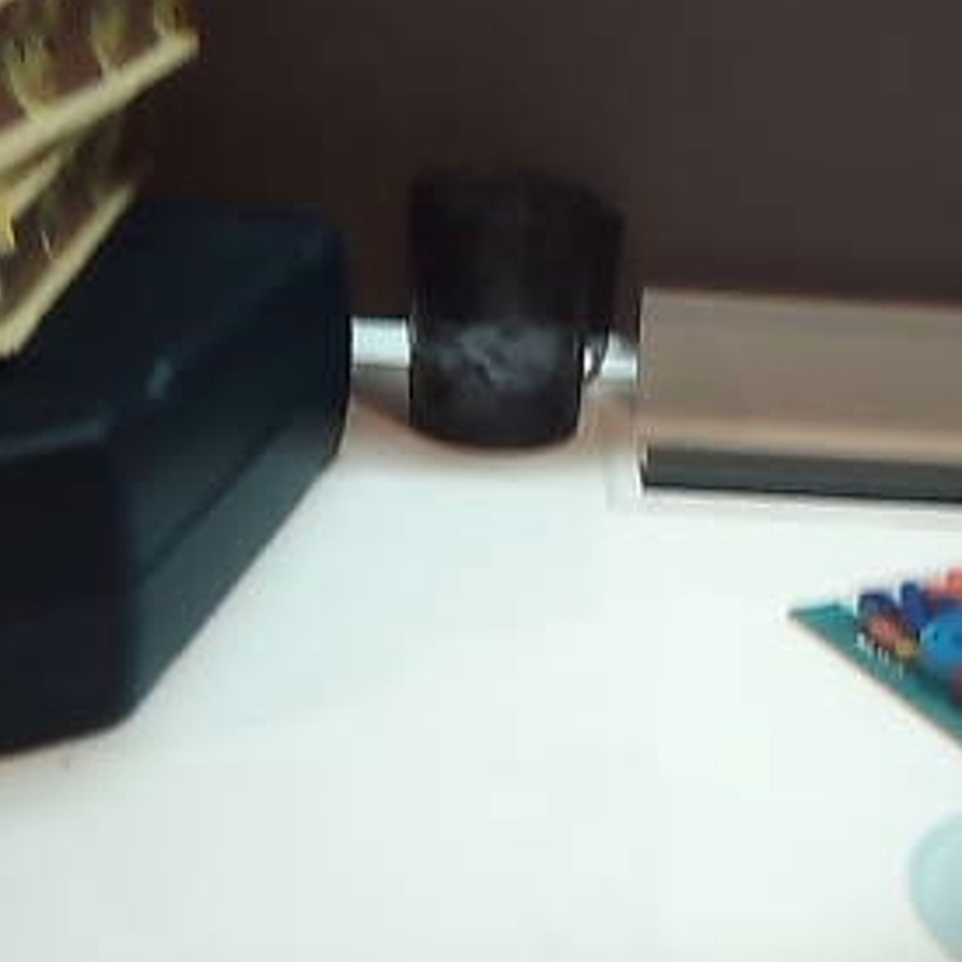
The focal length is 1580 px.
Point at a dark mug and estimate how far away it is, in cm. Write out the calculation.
Pixel: (512, 253)
Endpoints: (515, 176), (515, 446)
Span in pixels = 446 - 176 = 270 px
Actual span ≈ 11.1 cm
Depth = focal length · actual span / span in pixels = 1580 · 11.1 / 270 = 65.0 cm
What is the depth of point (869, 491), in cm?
65.0
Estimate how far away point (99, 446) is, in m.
0.411
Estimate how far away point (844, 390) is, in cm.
70.3
